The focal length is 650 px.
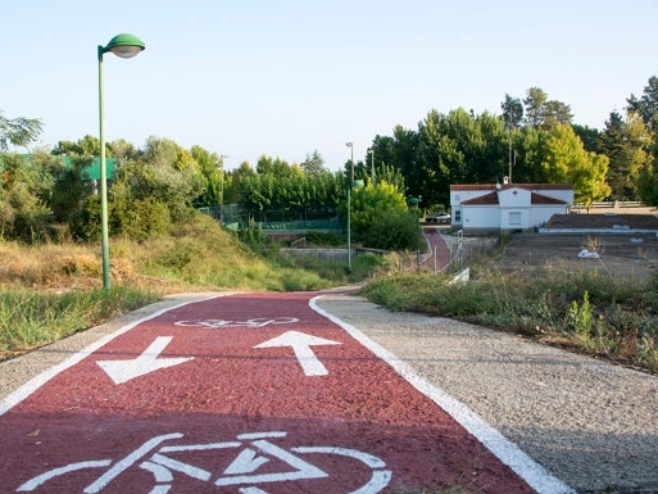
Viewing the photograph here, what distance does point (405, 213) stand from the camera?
162 feet

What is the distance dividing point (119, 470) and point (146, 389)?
5.35 feet

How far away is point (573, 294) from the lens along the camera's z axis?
900 centimetres

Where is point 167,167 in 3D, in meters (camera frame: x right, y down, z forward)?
(-8.46, -4.16, 33.65)

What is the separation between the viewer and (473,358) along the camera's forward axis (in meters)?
6.02

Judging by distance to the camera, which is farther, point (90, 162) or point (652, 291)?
point (90, 162)

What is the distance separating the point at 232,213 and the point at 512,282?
47.4 metres

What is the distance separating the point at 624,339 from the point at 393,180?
189 feet

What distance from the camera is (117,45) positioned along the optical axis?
11233 millimetres

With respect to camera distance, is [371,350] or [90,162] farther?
[90,162]

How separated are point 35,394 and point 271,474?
96.1 inches

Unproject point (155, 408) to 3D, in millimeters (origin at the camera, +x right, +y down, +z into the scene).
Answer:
(-1199, 1119, 4447)

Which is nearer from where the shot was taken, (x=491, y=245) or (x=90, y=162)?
(x=90, y=162)

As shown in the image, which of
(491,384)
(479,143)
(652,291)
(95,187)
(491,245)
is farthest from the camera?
(479,143)

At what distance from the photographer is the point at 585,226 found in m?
52.2

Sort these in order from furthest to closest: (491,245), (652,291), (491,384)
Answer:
(491,245) > (652,291) > (491,384)

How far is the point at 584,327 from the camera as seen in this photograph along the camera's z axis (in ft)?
22.8

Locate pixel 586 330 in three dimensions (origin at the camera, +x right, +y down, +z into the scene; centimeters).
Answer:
(267, 86, 684)

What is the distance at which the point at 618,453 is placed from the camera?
3.60m

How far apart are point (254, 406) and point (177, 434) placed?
70 cm

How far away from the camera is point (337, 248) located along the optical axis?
151 ft

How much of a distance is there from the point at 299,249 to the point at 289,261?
325 inches

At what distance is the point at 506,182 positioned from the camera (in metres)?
67.4
